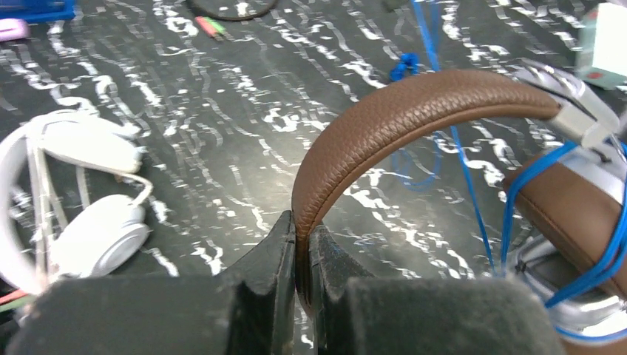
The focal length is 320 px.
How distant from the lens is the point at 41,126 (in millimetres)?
331

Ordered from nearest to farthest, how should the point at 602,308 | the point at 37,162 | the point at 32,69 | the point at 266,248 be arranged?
the point at 266,248
the point at 602,308
the point at 37,162
the point at 32,69

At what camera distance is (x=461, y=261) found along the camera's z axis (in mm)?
403

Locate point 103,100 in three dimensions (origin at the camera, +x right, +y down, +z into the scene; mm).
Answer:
(-260, -103, 404)

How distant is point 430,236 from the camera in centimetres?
40.6

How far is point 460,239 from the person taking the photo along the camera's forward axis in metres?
0.408

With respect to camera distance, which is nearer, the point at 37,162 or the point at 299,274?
the point at 299,274

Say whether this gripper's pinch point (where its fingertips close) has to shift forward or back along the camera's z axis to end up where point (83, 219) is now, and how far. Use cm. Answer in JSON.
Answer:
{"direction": "forward", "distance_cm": 15.4}

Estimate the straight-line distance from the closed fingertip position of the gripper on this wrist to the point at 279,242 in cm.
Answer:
4.8

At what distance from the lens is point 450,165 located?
42.9cm

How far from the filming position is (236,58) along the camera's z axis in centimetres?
43.3

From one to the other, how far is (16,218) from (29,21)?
25.7 cm

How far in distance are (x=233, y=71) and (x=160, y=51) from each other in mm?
100

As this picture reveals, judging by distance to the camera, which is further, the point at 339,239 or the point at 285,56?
the point at 285,56

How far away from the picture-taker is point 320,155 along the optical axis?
11.4cm

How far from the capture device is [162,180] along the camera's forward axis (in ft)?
1.281

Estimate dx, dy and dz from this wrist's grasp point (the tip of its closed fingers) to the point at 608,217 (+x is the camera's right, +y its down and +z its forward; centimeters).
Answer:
(14.6, 0.0, 0.2)

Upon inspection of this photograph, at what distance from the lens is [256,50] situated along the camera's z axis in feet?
1.436

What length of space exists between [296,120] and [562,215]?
31.3 cm

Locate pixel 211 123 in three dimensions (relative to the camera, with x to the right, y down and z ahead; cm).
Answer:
(-12.3, -7.3, 41.1)

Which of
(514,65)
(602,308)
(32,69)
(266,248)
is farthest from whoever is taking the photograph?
(514,65)

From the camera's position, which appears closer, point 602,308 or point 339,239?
point 602,308

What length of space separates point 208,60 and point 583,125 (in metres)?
0.417

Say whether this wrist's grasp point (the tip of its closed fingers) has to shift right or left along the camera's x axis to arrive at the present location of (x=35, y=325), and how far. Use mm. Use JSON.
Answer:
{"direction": "left", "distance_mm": 24}

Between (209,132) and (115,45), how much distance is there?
0.578 feet

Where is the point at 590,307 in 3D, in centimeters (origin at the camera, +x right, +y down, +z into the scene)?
(16.3, 7.3, 18.3)
